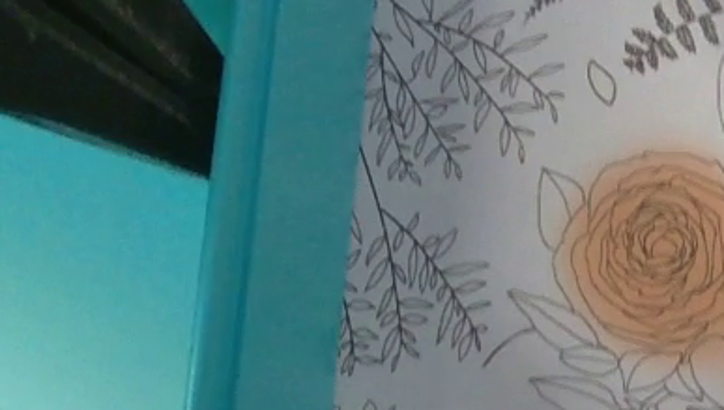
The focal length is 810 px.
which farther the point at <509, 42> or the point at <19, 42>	point at <509, 42>
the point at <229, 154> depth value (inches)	4.3
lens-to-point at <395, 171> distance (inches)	6.4
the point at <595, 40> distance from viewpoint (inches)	6.3
